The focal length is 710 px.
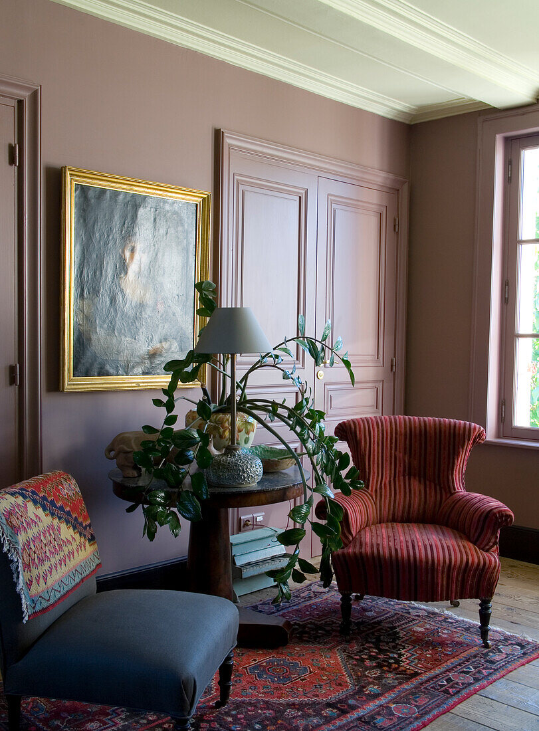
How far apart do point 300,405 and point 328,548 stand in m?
0.58

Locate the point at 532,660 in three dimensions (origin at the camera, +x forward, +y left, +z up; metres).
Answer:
(2.79, -1.03, -1.16)

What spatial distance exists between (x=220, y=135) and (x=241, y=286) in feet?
2.50

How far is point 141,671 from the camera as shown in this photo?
6.17 ft

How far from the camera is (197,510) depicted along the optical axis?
7.97ft

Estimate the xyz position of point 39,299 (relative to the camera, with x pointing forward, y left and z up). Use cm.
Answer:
(293, 95, 27)

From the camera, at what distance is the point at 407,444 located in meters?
3.43

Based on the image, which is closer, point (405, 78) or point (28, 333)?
point (28, 333)

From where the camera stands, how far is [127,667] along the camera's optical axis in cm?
189

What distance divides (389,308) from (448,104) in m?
1.30

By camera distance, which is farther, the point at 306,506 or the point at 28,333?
the point at 28,333

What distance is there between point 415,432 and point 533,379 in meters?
1.19

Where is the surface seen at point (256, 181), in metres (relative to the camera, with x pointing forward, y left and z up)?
(3.75, 0.07, 0.98)

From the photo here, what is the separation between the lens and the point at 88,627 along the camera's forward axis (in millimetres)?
2041

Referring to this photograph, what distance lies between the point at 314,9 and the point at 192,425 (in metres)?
1.78

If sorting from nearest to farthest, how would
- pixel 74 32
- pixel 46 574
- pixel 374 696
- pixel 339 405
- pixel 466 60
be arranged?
pixel 46 574 < pixel 374 696 < pixel 74 32 < pixel 466 60 < pixel 339 405

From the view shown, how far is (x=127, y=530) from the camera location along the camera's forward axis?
3.28m

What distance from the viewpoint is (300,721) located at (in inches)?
92.0

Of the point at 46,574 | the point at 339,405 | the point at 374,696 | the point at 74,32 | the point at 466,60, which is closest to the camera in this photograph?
the point at 46,574

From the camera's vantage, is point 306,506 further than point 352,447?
No

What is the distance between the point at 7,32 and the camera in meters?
2.79

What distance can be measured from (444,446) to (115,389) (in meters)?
1.56

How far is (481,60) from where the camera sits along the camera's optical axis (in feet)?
11.8
